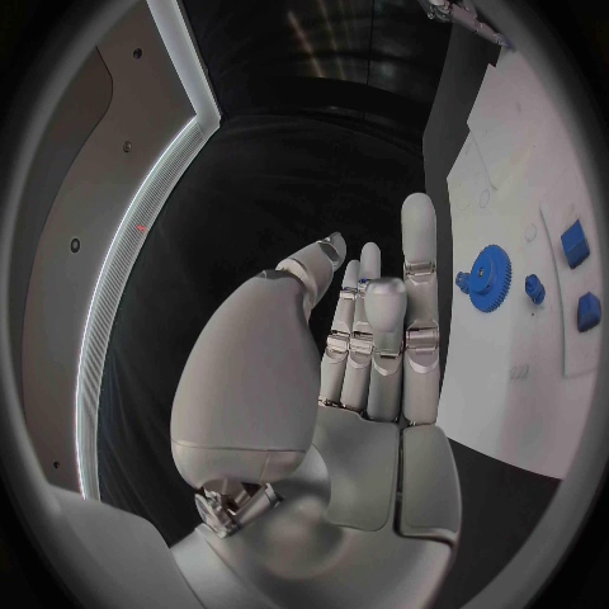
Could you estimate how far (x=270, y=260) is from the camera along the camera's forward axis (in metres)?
0.621

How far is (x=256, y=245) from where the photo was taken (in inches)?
25.64

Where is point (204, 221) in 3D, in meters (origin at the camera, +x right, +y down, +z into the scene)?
(-0.530, -0.353, 0.766)

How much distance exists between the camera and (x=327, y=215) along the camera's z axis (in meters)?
0.617

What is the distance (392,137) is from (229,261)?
1.031m

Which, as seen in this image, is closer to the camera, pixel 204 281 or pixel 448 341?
pixel 448 341

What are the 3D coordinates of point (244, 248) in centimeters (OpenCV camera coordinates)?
(-25.6, -19.0, 66.2)

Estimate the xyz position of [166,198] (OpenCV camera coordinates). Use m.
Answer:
(-1.066, -0.656, 0.959)

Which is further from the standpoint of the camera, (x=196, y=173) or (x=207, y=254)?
(x=196, y=173)

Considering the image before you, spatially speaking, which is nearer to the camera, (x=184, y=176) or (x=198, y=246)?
(x=198, y=246)

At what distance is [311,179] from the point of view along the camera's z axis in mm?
678

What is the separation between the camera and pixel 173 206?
2.971 feet

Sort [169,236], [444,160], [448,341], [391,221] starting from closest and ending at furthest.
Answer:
[448,341] → [444,160] → [391,221] → [169,236]

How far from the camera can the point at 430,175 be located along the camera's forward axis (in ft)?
1.084

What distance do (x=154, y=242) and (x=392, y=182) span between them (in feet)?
4.701

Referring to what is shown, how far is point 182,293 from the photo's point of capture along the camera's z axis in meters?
0.685

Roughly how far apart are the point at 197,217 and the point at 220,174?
10.46 inches

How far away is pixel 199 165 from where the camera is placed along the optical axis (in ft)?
3.159

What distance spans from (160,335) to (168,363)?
13.5 cm

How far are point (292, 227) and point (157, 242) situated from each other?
3.080ft

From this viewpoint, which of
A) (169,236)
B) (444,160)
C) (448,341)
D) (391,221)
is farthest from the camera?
(169,236)

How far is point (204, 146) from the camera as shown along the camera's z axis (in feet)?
3.441

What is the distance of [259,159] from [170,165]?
2.657 ft
